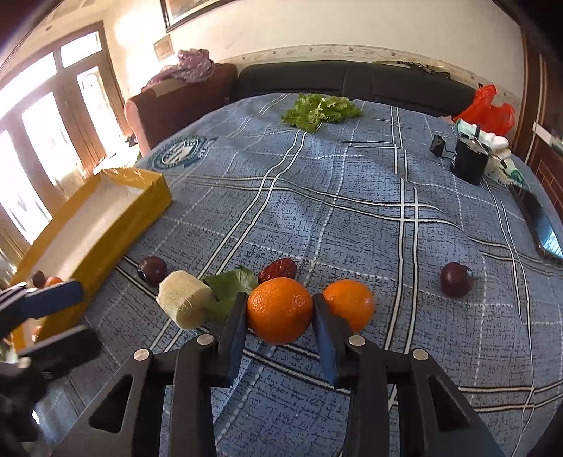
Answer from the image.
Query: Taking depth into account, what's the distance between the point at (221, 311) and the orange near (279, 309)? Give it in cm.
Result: 5.4
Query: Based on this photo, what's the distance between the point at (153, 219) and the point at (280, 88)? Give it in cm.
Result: 144.6
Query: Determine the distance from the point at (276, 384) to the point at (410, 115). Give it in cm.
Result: 54.9
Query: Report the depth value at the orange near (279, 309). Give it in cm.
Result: 10.1
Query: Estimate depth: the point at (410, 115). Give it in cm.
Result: 36.4
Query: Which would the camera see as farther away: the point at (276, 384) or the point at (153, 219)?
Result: point at (153, 219)
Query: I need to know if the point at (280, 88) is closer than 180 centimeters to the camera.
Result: yes
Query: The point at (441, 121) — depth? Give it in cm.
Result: 33.9
